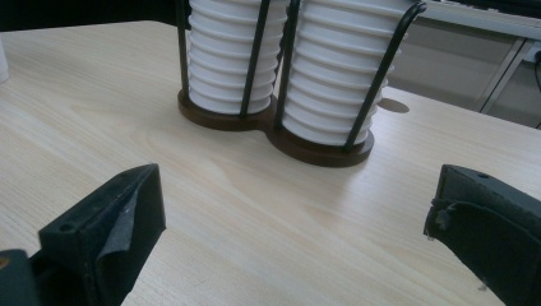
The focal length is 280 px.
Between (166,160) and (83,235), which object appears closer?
(83,235)

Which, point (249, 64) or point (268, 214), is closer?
point (268, 214)

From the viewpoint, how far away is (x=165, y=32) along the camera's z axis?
534 millimetres

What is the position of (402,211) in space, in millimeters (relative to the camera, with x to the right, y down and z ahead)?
(97, 43, 203)

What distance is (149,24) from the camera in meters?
0.568

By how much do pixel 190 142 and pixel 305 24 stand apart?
133mm

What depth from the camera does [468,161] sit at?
282 millimetres

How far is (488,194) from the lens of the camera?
0.071m

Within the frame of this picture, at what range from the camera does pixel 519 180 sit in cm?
26.2

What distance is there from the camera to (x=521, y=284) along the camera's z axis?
64 millimetres

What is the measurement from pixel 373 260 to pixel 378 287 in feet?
0.056

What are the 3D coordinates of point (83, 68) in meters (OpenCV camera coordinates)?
(-0.234, -0.106, 0.345)

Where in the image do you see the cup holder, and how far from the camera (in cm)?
[274, 130], 25.2 cm

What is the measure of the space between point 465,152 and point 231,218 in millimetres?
267

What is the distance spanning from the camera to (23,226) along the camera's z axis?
0.153 m

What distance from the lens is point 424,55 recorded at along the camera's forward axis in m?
1.394

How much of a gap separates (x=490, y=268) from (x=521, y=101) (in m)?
1.681

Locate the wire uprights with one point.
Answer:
(382, 77)

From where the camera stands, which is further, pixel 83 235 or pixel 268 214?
pixel 268 214
